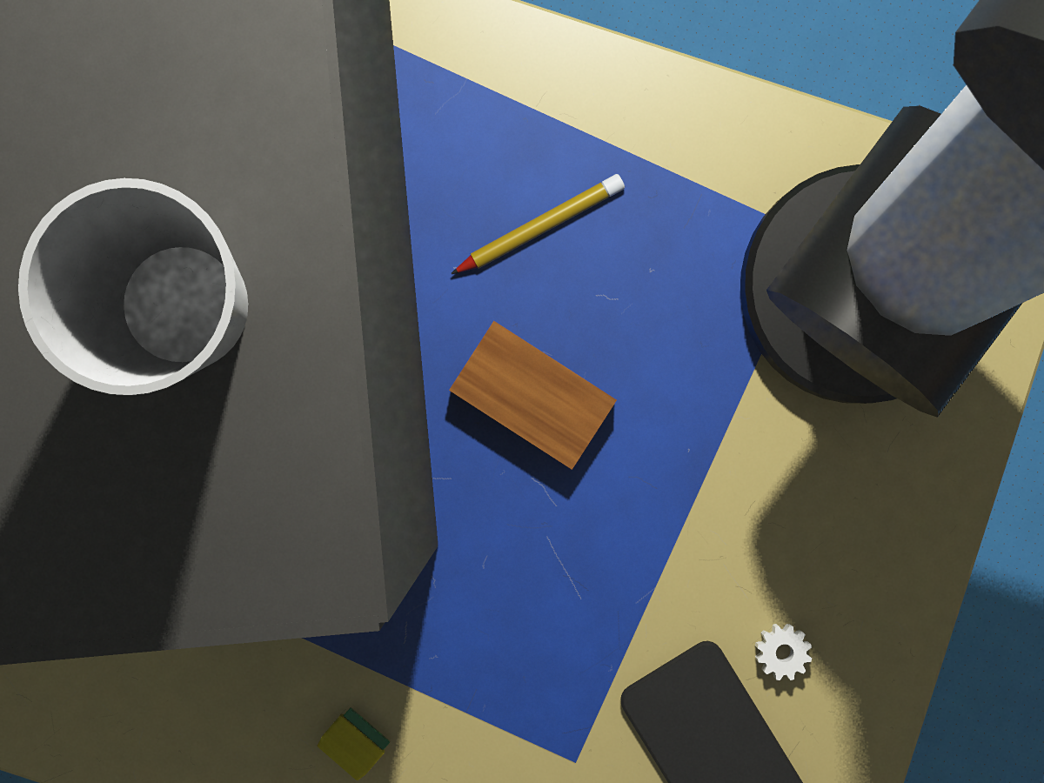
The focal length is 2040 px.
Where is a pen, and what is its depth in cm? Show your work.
Pixel: (542, 224)
Edges: (451, 273), (621, 180)
Span in pixels = sqrt((621 - 451)^2 + (273 - 180)^2) = 194 px
Real span: about 11.6 cm
Distance = focal length * real span / span in pixels = 2040 * 11.6 / 194 = 122.0 cm
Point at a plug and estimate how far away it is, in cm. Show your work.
Pixel: (353, 744)
Edges: (331, 724), (375, 762)
Span in pixels = sqrt((375 - 331)^2 + (762 - 724)^2) = 58 px
Real span: about 3.5 cm
Distance = focal length * real span / span in pixels = 2040 * 3.5 / 58 = 123.1 cm
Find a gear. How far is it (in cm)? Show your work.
Pixel: (792, 659)
Edges: (760, 652), (806, 652)
Span in pixels = 806 - 760 = 46 px
Real span: about 2.7 cm
Distance = focal length * real span / span in pixels = 2040 * 2.7 / 46 = 119.7 cm
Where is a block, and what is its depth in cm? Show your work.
Pixel: (532, 395)
Edges: (472, 355), (594, 434)
Span in pixels = sqrt((594 - 472)^2 + (434 - 355)^2) = 145 px
Real span: about 8.5 cm
Distance = focal length * real span / span in pixels = 2040 * 8.5 / 145 = 119.6 cm
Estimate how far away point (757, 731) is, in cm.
122.0
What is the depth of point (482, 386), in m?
1.202
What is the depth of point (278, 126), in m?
0.772
